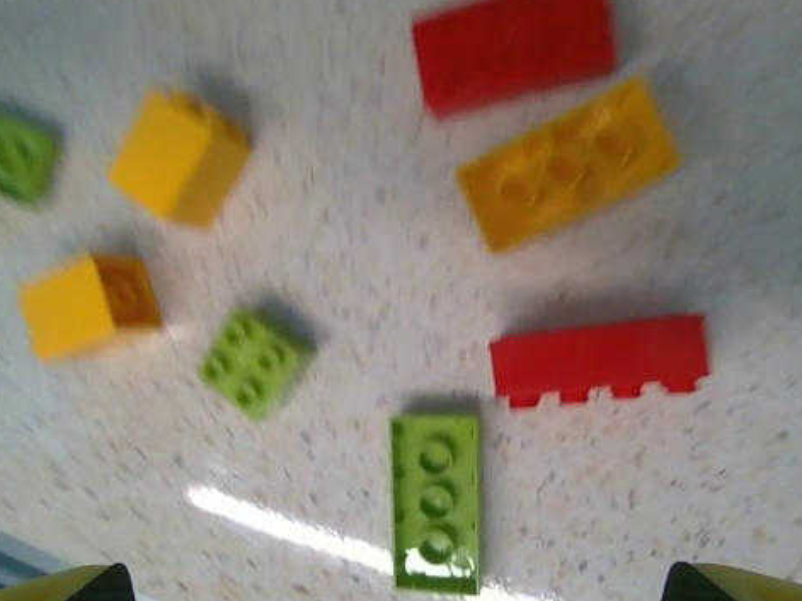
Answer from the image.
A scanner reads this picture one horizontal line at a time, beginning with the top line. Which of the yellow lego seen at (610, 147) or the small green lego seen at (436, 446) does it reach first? the yellow lego
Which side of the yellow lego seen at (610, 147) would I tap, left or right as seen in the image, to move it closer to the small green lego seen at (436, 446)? right
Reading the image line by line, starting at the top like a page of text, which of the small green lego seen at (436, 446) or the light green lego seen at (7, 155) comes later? the small green lego
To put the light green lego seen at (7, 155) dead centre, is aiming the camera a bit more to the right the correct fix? no
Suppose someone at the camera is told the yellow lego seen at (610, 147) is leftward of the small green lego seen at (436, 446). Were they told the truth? no
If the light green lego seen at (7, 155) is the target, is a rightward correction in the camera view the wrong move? yes
